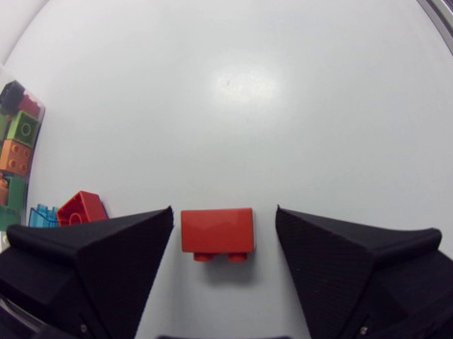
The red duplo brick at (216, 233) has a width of 0.8 inches.
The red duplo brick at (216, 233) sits 3.8 inches from the camera.
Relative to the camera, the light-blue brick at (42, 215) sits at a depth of 4.4 inches.
